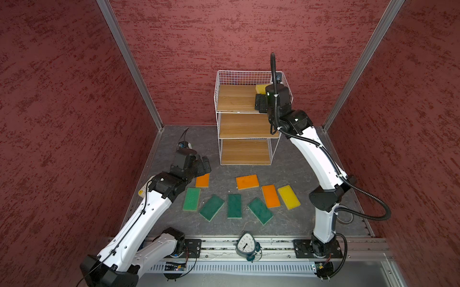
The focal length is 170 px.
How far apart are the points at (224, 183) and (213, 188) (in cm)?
6.7
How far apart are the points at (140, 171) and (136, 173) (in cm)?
3.5
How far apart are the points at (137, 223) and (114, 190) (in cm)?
50.4
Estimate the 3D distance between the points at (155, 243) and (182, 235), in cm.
11.7
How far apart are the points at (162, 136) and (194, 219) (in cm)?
63.6
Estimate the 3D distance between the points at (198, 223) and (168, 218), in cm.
15.3
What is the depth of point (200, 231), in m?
0.81
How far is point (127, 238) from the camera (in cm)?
41.1
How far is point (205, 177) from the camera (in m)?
0.96
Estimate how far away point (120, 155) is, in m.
0.86
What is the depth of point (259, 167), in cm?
102.8
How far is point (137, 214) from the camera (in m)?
0.44
